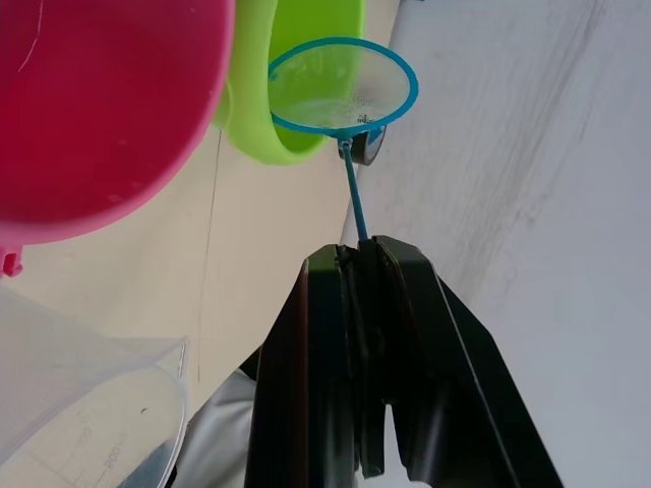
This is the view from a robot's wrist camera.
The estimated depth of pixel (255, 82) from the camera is 17.2 centimeters.
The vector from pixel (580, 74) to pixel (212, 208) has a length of 54.6 centimeters.
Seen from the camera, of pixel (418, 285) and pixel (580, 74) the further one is pixel (580, 74).
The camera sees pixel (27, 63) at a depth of 14.2 centimeters.
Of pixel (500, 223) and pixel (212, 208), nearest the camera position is pixel (212, 208).
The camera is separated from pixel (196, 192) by 28.7 centimeters.
